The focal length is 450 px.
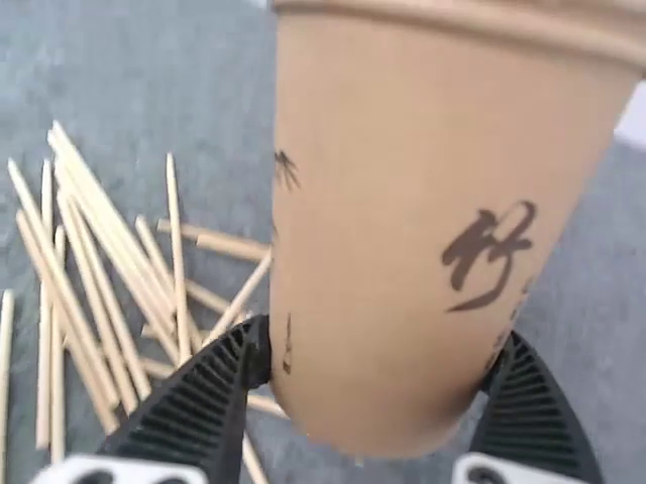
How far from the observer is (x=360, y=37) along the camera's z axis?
0.192 feet

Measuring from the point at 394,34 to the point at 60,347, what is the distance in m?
0.265

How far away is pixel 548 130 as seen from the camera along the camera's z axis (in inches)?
2.42

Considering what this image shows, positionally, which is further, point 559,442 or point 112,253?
point 112,253

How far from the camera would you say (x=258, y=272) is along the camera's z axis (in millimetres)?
299

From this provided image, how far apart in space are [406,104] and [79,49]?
413 millimetres

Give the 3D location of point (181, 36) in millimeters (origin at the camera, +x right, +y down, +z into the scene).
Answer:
(-136, -185, 410)

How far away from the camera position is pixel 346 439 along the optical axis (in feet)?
0.346

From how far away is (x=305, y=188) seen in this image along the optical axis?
7.7 centimetres

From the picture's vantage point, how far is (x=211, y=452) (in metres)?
0.079

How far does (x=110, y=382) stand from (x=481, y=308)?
23.2cm

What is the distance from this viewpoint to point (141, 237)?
298 mm

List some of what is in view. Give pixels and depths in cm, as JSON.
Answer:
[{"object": "upright cup", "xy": [403, 203], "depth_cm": 6.8}]

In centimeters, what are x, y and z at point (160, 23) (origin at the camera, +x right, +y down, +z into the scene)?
(-15.6, -19.9, 41.4)

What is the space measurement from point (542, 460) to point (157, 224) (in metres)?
0.280

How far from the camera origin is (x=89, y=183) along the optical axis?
1.018ft

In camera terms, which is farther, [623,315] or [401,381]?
[623,315]

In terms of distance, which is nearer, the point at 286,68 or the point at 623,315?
the point at 286,68
